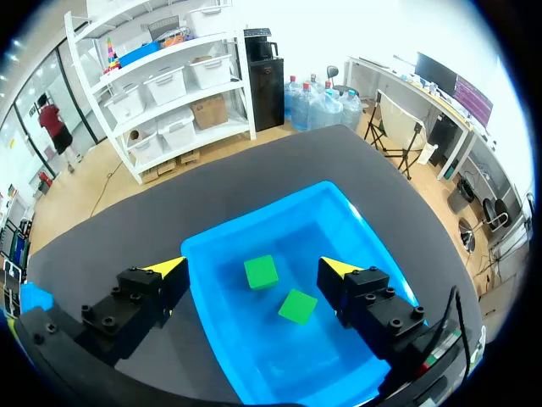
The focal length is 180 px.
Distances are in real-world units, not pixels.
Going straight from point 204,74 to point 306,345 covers 1.38 m.
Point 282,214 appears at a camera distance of 0.18 m.
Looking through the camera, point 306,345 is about 0.14 m away.
